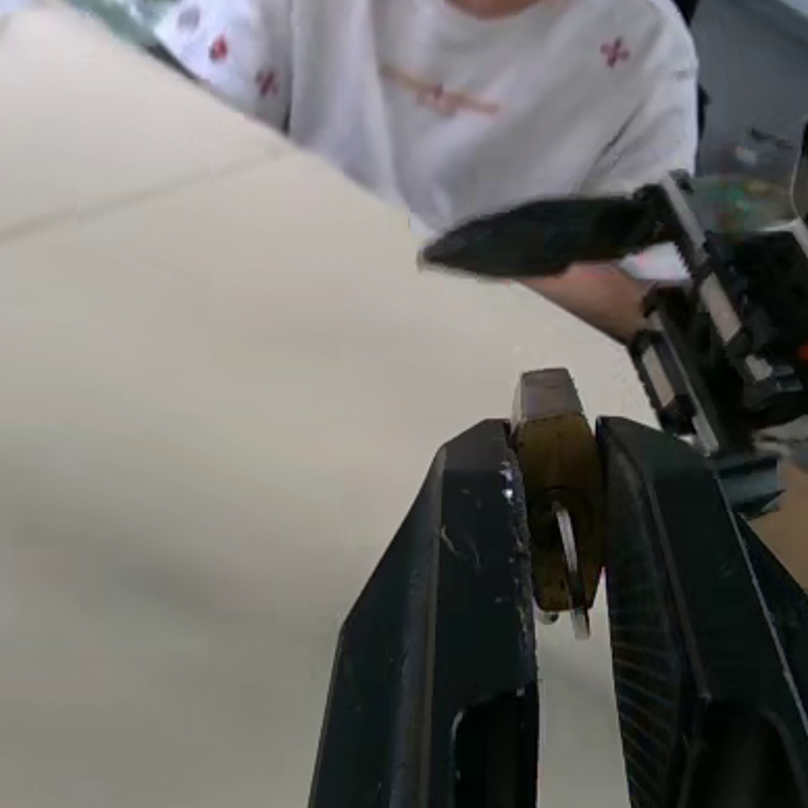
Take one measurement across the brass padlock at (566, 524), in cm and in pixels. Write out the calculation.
True size ≈ 3.5 cm
Endpoints: (545, 369), (582, 633)
Apparent size = sqrt((582 - 545)^2 + (633 - 369)^2) = 267 px
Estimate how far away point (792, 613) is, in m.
0.066
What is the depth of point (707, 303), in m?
0.225
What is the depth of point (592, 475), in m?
0.096
